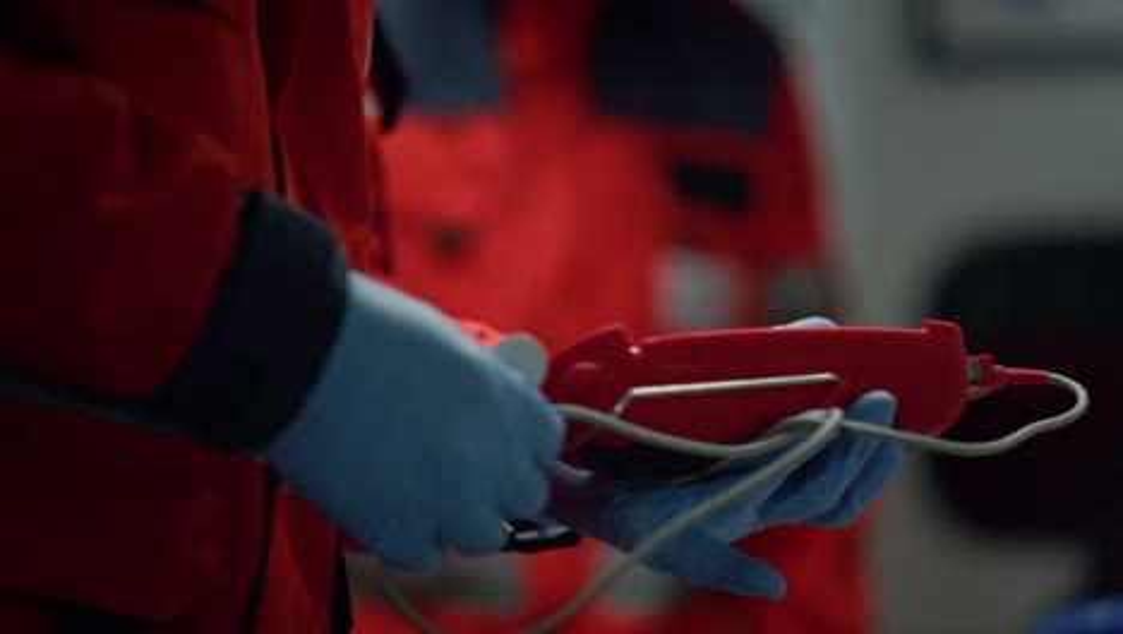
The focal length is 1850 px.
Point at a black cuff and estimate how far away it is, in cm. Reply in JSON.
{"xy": [260, 332], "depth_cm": 62.6}
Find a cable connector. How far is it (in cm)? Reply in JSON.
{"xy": [997, 375], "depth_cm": 76.1}
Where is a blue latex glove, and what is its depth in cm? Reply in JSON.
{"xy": [759, 510], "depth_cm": 76.6}
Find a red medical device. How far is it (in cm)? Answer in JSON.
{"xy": [759, 385], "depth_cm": 71.4}
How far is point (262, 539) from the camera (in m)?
0.715
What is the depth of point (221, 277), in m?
0.625
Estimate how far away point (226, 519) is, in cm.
69.1
